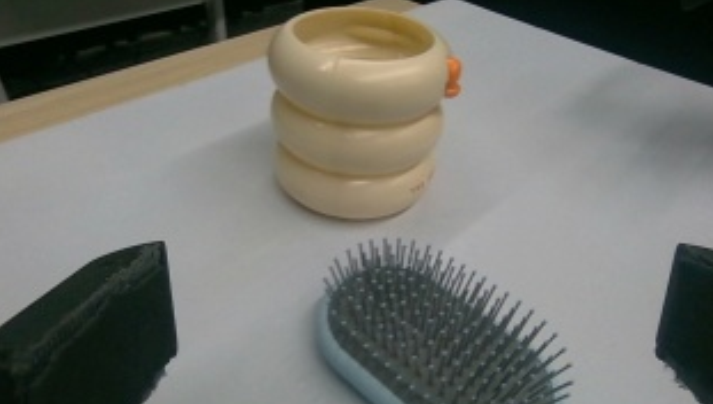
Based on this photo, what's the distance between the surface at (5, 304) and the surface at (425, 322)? About 20.3 cm.
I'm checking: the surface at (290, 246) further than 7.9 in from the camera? Yes
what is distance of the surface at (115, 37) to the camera 195.7 cm.
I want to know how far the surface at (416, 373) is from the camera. 19.9 cm or so.
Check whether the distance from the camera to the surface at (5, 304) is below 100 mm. No
